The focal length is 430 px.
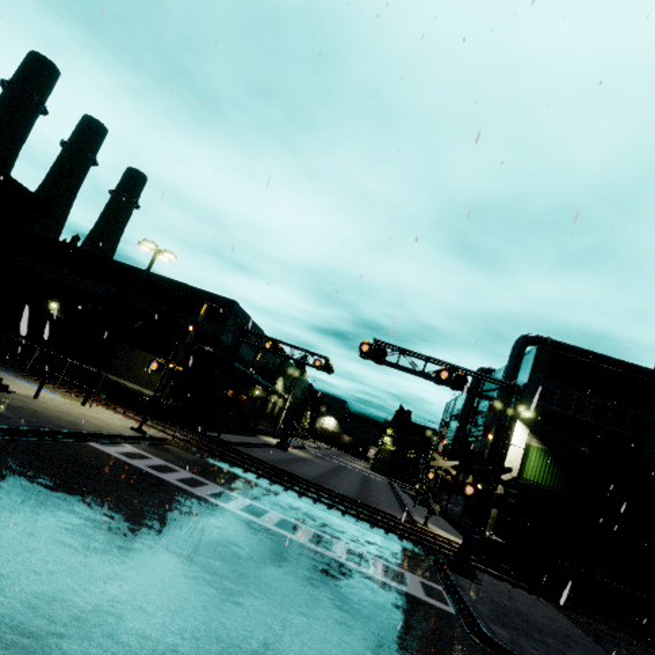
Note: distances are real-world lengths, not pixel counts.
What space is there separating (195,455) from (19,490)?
571 inches

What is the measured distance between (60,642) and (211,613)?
2.90m

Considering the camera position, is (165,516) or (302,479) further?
(302,479)

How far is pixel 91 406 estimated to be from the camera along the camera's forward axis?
23414 mm

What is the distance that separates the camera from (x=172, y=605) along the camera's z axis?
24.3 ft

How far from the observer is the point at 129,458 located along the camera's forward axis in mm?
16780

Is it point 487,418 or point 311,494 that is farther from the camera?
point 311,494

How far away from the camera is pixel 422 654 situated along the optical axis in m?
9.76

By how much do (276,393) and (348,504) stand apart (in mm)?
28628

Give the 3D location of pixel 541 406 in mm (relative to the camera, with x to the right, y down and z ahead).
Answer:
(15111, 5829, 31668)

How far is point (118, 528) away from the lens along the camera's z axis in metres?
9.68

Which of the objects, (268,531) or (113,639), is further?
(268,531)

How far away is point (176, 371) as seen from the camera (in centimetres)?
2245

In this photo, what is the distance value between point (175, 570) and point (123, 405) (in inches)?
935

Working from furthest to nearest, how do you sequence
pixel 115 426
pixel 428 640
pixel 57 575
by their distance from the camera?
pixel 115 426 → pixel 428 640 → pixel 57 575

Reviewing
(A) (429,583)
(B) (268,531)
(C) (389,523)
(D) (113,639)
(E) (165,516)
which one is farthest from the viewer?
(C) (389,523)

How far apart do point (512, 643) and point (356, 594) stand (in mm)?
4627

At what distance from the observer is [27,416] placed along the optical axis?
51.4 feet

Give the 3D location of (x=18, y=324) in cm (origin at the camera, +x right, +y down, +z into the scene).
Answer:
(-2443, -6, 3267)

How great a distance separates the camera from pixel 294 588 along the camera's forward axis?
1050cm

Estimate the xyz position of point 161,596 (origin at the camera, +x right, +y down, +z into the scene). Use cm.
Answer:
(-301, 490, 756)

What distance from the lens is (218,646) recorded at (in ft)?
22.3

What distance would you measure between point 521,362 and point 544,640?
22.2 m
